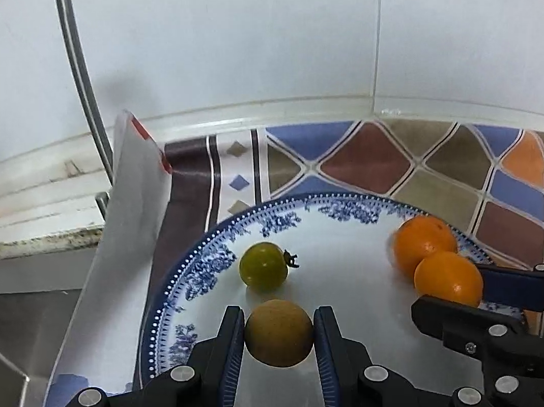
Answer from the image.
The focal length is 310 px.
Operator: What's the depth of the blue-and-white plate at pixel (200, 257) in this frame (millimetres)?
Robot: Roughly 194 millimetres
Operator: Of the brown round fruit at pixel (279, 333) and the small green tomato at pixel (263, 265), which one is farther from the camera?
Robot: The small green tomato
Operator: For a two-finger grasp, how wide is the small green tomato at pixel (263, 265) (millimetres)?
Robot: Roughly 28 millimetres
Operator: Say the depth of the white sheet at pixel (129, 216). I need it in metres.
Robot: Roughly 0.187 metres
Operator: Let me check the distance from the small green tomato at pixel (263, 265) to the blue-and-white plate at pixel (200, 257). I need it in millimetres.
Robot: Roughly 46 millimetres
